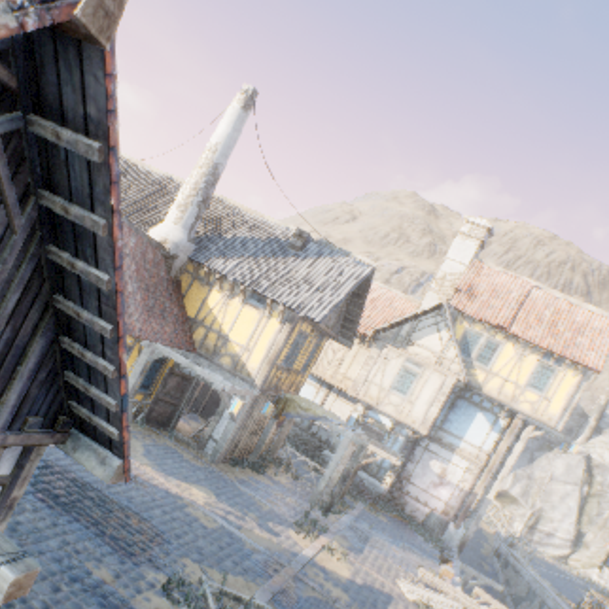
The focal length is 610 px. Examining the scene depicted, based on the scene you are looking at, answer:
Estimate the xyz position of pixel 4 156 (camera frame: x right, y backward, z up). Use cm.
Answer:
(-182, -347, 90)

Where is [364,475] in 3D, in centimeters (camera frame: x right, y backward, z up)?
(266, -2939, -825)

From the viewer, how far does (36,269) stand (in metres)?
4.18

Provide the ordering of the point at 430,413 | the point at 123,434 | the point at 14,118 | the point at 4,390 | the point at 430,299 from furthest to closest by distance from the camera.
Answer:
the point at 430,299 > the point at 430,413 > the point at 123,434 > the point at 4,390 > the point at 14,118

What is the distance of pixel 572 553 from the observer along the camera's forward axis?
5790cm

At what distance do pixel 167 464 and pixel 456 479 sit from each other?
16.9m

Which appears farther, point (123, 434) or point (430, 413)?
point (430, 413)

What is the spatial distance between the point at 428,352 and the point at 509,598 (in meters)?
14.5

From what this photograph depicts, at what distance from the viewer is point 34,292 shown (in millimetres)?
4268

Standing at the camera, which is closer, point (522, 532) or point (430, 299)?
point (430, 299)

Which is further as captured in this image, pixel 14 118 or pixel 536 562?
pixel 536 562

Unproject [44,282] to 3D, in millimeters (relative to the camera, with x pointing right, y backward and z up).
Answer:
(-1968, -4321, 165)

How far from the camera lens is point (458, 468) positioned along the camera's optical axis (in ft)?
97.4

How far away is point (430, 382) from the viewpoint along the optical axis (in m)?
29.6

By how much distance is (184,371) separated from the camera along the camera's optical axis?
21.2 meters

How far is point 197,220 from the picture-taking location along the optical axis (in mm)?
21460

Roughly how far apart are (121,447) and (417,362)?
25738 mm

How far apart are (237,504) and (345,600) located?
13.7ft

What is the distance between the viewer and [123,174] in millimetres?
25374

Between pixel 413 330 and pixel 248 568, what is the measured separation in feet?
62.8

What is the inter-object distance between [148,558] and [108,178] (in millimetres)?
9399

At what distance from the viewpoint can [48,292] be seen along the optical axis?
4.38 metres

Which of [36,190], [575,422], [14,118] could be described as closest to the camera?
[14,118]
